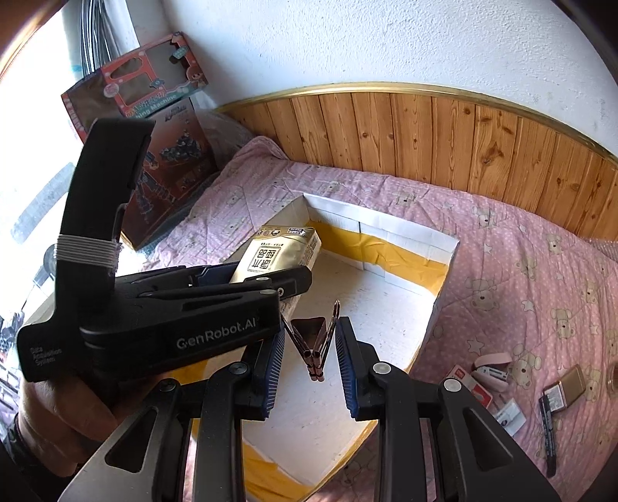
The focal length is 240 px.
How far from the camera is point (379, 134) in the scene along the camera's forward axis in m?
0.48

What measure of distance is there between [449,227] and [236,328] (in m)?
0.42

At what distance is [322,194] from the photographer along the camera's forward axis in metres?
0.53

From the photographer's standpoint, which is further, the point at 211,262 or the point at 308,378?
the point at 211,262

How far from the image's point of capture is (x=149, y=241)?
61.4 centimetres

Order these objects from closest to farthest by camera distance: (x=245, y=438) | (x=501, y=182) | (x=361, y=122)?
1. (x=245, y=438)
2. (x=501, y=182)
3. (x=361, y=122)

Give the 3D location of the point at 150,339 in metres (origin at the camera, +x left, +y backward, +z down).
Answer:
(0.050, -0.061, 0.025)

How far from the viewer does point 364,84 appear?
39.9 centimetres

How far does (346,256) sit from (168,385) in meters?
0.33

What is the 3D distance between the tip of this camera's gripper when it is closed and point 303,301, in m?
0.23

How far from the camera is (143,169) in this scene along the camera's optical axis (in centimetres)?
56.3

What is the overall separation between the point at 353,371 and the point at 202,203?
0.67 meters

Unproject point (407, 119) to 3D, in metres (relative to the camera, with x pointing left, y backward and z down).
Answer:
(-0.209, -0.407, -0.302)

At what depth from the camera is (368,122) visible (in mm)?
468

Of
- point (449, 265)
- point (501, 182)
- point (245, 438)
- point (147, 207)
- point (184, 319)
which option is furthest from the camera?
point (147, 207)

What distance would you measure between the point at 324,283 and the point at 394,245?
12.9 cm

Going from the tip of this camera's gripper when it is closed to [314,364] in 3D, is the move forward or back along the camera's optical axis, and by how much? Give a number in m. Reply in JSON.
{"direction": "back", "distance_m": 0.021}

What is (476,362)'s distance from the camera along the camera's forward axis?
0.21 metres

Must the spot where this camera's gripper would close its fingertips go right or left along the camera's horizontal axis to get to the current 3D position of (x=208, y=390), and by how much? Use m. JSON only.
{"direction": "left", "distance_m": 0.034}

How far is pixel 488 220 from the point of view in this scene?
1.205 ft

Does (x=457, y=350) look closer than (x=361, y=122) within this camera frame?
Yes

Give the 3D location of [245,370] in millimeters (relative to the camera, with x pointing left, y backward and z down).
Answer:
(23, -77, 39)

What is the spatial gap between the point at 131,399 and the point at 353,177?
0.59m

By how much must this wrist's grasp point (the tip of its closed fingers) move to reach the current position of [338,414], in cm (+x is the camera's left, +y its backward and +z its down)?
(-3.4, -10.6, 14.2)

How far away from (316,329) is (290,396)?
0.636 feet

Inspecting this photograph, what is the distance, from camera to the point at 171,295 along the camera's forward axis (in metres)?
0.09
